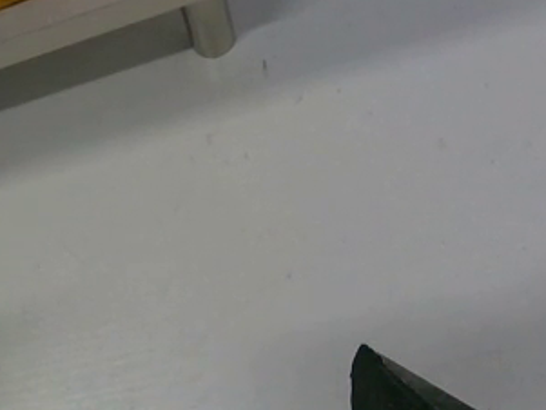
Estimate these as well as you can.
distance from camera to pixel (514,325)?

0.312 metres.

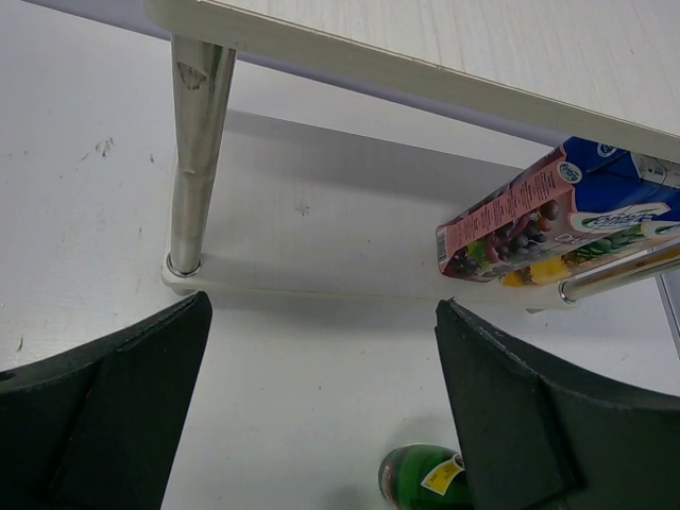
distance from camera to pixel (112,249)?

0.416 metres.

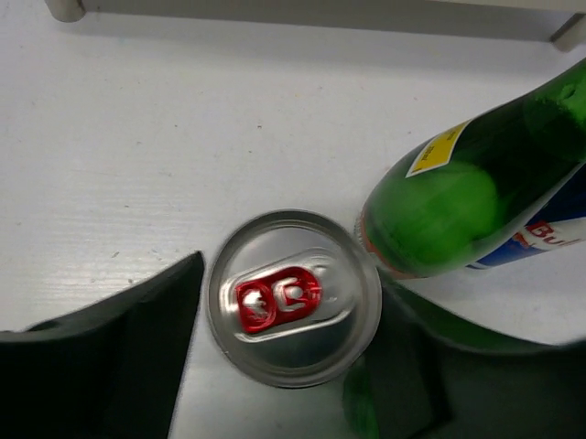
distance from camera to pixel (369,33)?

0.321 metres.

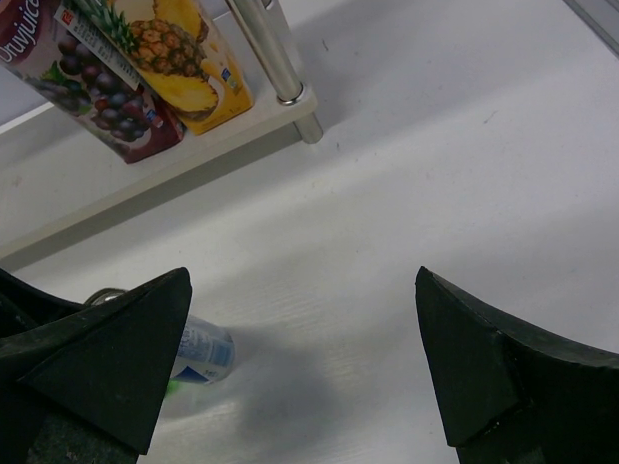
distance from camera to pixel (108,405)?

0.093 metres.

